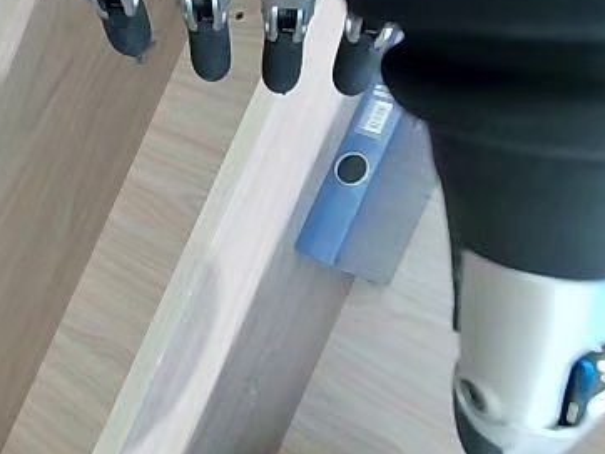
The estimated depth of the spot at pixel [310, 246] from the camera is 41.2 cm.
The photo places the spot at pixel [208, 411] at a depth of 38.9 cm.
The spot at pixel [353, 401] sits 59.7 cm from the camera.
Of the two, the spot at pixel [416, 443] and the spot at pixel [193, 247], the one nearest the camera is the spot at pixel [193, 247].
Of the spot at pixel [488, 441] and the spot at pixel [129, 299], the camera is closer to the spot at pixel [488, 441].
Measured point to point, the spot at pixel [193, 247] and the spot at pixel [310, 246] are 13.0 cm apart.
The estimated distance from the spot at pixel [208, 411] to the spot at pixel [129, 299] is 30.1 cm.
